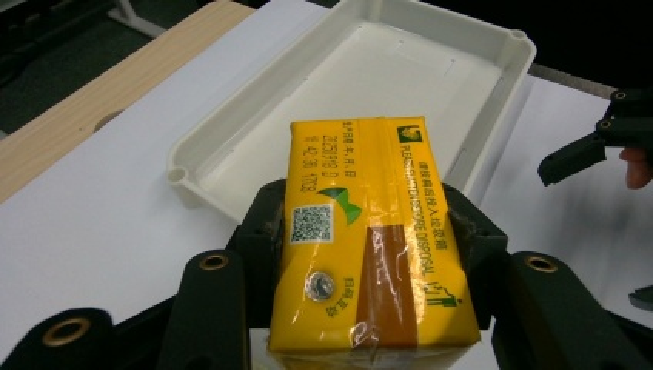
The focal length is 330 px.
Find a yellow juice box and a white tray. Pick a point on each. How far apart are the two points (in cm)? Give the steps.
Yellow juice box: pixel (373, 299), depth ~ 6.8 cm
White tray: pixel (393, 57), depth ~ 37.3 cm
Difference in the image plane ~ 17.8 cm
Depth difference = 37.3 - 6.8 = 30.5 cm
Distance = sqrt(difference in the image plane**2 + depth difference**2) = sqrt(17.8**2 + 30.5**2) = 35.3 cm
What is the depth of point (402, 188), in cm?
8.7
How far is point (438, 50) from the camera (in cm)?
38.1
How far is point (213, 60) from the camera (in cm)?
37.0
